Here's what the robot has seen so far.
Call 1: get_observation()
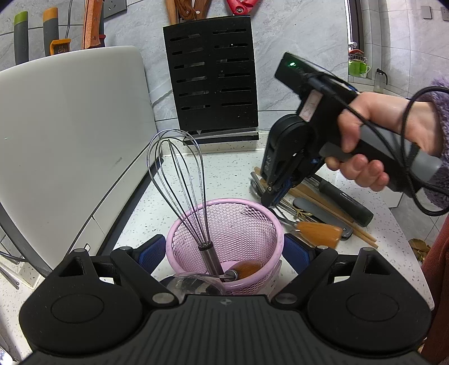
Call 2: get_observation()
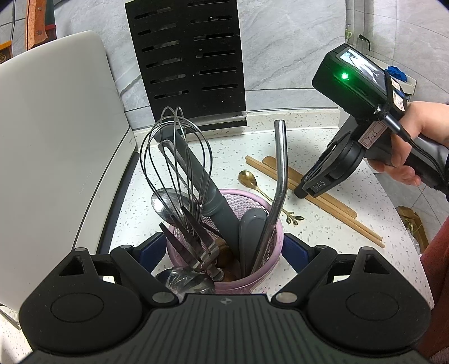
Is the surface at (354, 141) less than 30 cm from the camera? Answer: yes
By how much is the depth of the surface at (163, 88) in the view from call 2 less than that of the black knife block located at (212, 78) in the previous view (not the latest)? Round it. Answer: 6 cm
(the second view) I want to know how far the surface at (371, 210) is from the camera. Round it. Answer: 24 cm
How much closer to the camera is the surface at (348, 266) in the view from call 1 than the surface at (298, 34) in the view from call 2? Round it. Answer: 19 cm
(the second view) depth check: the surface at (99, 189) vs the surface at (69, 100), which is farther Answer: the surface at (99, 189)
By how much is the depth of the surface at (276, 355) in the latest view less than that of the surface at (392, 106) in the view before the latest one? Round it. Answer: 9 cm
